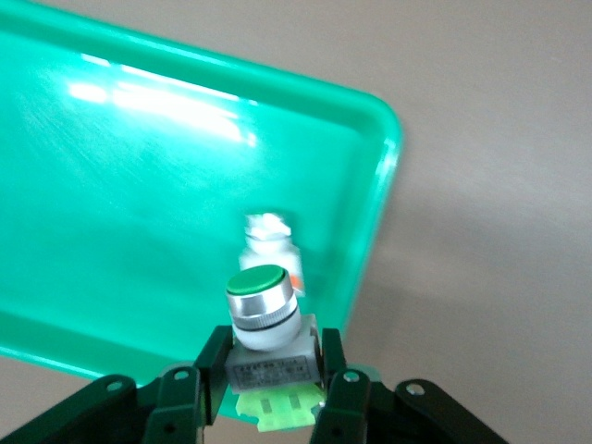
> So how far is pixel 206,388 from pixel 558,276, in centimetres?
roughly 27.1 cm
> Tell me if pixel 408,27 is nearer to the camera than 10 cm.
No.
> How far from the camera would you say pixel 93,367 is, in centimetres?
27.1 cm from the camera.
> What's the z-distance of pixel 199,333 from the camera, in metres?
The camera is 0.285 m from pixel 199,333.
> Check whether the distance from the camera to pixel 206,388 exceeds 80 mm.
Yes.
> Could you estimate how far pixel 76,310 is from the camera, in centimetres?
The camera is 28.5 cm from pixel 76,310.
